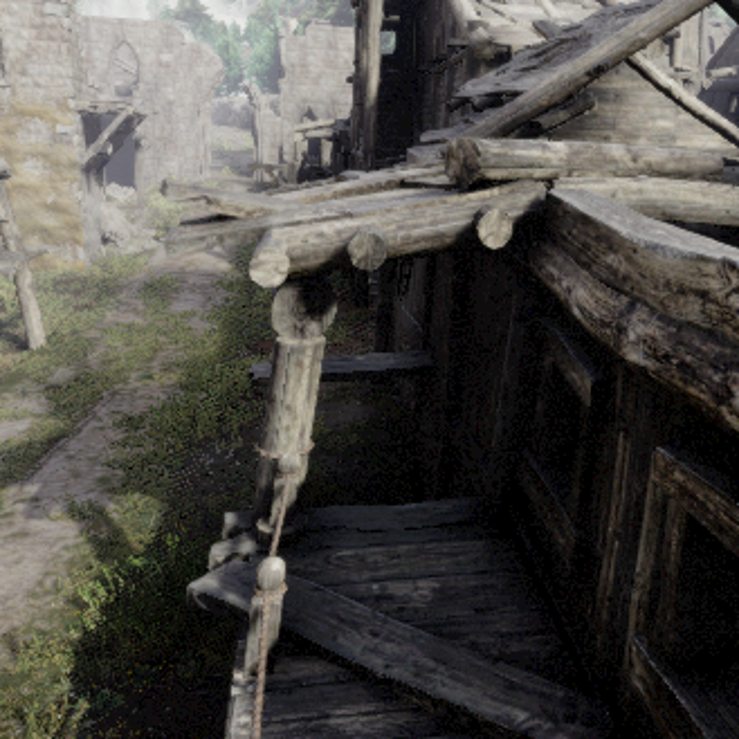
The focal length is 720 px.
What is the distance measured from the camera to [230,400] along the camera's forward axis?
16.4 m

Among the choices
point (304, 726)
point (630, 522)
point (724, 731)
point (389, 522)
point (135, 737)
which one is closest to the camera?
point (724, 731)

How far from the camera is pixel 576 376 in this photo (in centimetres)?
506

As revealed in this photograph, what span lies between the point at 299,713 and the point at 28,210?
27652 millimetres

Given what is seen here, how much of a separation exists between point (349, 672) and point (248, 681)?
67cm

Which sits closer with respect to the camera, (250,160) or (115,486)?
(115,486)

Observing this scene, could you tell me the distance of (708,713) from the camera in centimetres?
343

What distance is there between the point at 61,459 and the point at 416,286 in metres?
6.85

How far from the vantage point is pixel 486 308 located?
25.3 ft

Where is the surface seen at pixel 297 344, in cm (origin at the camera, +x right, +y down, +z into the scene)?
(-58, -24, 625)

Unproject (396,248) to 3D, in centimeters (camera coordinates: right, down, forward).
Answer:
(25, -105, 604)

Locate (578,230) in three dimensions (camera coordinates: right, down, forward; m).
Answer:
(1.56, -1.05, 5.12)

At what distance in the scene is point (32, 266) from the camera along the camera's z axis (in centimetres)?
2890

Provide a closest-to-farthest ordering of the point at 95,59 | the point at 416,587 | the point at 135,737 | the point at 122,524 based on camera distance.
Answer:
the point at 416,587
the point at 135,737
the point at 122,524
the point at 95,59

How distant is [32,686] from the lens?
819 centimetres

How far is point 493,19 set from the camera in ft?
60.1

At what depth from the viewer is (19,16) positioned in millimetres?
26252

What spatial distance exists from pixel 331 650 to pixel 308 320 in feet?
8.64

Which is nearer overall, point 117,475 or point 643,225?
point 643,225

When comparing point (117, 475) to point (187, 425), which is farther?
point (187, 425)

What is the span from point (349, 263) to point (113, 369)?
13.4 metres

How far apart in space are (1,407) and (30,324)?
4.92 meters

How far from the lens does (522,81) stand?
11743 mm
